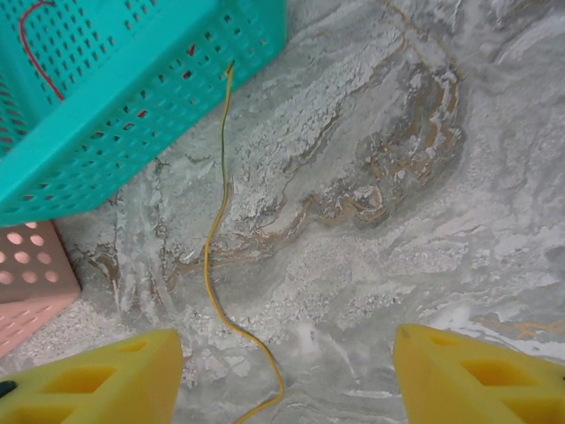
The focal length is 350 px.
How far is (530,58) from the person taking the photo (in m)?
0.185

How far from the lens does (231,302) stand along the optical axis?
21.6 centimetres

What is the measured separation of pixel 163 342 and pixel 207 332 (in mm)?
143

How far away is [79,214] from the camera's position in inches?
10.25

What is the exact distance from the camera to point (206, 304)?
0.221 meters

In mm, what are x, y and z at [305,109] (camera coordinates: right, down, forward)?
(14, -65, 218)

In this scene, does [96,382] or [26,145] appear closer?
[96,382]

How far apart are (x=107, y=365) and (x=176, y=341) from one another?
0.073ft

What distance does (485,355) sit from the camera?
72 millimetres

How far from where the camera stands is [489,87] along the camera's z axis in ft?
0.619

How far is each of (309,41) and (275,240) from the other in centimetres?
13.1

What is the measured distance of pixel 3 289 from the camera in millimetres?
198

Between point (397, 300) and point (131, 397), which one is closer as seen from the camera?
point (131, 397)

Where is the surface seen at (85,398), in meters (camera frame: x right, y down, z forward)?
(-0.035, 0.033, 0.060)

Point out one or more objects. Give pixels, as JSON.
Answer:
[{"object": "teal basket", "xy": [132, 97]}, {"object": "red cable", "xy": [30, 53]}, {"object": "yellow cable", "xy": [207, 260]}]

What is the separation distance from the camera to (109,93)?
0.131 metres

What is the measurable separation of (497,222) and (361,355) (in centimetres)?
10.2

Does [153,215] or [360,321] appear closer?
[360,321]
